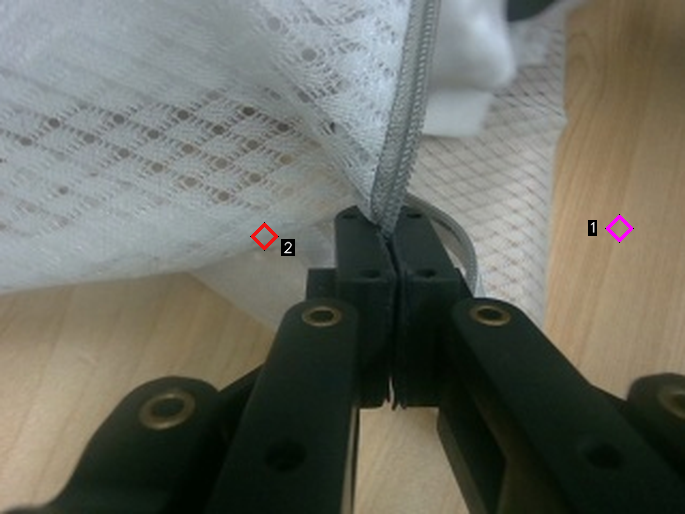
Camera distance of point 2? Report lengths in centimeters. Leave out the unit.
13.9

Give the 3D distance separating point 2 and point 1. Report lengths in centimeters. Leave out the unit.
14.0

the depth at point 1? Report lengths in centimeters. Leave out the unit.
18.3

